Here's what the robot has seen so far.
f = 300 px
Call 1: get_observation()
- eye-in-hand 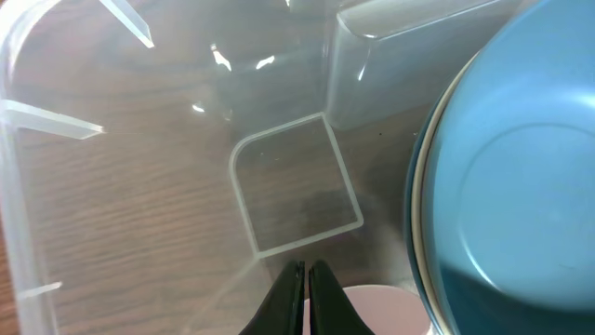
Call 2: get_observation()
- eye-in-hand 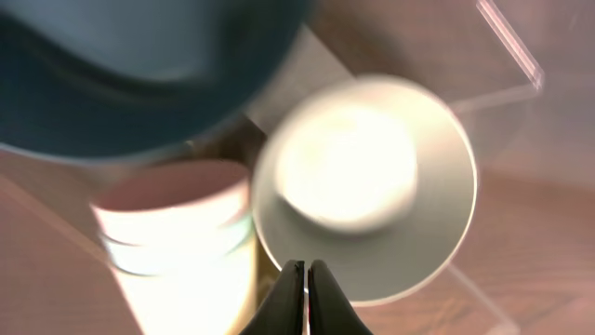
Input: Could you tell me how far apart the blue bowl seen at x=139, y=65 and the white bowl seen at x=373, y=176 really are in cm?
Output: 17.5 centimeters
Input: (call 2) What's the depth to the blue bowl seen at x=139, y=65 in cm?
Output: 19.5 centimeters
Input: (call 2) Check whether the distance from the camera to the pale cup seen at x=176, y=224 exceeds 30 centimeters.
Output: no
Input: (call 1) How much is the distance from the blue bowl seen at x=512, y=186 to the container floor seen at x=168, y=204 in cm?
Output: 20.2 centimeters
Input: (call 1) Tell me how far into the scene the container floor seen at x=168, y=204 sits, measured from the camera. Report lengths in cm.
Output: 20.1 centimeters
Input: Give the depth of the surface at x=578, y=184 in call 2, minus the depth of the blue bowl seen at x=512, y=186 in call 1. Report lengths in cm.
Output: 10.3 centimeters
